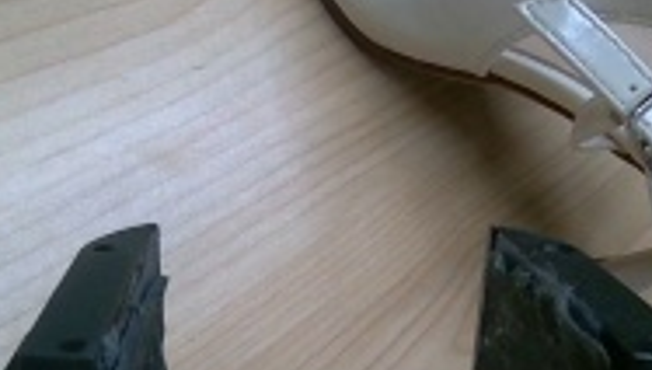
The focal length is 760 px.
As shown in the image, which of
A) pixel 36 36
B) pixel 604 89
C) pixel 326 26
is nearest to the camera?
pixel 604 89

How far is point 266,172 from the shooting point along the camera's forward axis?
0.19m

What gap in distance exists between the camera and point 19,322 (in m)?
0.14

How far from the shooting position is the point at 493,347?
10.6 cm

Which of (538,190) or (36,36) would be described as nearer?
(36,36)

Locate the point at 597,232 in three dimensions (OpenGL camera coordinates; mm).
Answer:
(81, -15, -238)

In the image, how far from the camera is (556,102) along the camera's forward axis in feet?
0.61

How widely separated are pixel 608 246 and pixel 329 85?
0.327ft

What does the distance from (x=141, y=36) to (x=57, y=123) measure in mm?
33

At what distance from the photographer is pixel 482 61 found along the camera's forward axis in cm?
19.0

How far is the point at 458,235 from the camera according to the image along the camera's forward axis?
0.689 ft

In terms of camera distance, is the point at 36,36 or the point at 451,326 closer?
the point at 36,36

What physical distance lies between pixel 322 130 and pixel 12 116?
0.08m

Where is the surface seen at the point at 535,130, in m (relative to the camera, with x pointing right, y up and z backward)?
(0.063, 0.016, -0.242)

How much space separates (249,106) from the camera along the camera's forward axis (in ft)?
0.64

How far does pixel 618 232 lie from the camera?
24.2cm

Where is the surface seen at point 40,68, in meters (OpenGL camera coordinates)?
(-0.065, 0.026, -0.170)

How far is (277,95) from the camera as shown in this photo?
199mm

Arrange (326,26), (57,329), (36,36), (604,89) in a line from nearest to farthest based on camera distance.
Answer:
(57,329), (604,89), (36,36), (326,26)

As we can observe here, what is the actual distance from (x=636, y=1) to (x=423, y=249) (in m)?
0.07

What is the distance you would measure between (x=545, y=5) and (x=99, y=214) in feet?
0.33

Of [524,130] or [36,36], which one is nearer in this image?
[36,36]

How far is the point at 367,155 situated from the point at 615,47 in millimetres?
71
